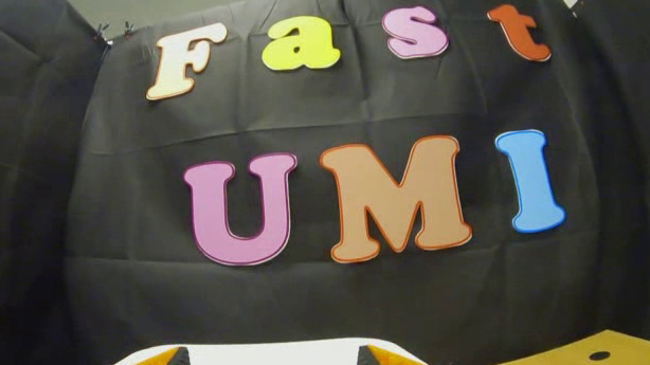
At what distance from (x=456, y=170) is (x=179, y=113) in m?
0.771

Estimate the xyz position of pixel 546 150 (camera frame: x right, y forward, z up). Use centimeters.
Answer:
(58.9, 74.0, 9.7)

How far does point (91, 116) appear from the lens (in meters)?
0.913

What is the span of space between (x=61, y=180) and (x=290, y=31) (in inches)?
34.45

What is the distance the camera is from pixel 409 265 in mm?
733

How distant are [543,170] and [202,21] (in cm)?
118.6

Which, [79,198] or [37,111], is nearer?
[37,111]

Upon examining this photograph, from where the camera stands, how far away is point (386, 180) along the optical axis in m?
0.785

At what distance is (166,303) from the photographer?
76.8 cm

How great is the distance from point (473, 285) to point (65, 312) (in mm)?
1127

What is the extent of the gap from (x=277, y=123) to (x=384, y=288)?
534 millimetres

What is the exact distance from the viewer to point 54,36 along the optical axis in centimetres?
67.9

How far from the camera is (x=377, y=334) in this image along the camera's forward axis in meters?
0.701

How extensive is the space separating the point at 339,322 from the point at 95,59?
1.261 metres

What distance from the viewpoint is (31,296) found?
0.569 m

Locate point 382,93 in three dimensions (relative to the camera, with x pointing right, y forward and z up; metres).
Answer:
(0.157, 0.849, 0.264)

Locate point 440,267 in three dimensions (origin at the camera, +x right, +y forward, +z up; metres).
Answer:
(0.273, 0.722, -0.216)

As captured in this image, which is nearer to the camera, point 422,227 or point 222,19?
point 422,227

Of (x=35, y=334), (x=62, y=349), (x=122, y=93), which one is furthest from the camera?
(x=122, y=93)

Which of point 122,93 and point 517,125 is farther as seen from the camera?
point 122,93

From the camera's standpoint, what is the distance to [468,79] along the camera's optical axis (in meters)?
0.827

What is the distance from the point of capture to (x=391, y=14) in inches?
36.22

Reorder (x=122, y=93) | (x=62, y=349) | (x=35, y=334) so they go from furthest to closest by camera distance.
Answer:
(x=122, y=93) > (x=62, y=349) > (x=35, y=334)
